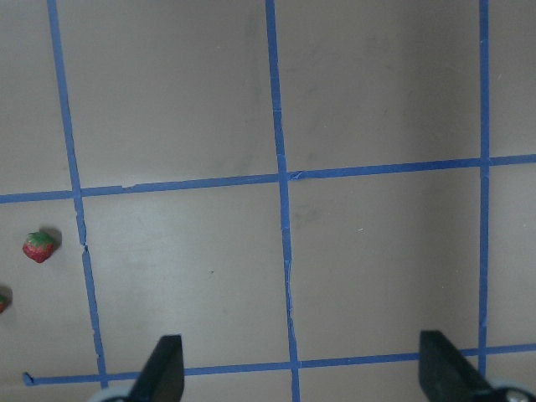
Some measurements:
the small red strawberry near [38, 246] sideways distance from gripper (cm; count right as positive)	-27.7
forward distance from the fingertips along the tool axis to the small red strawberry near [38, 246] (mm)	276
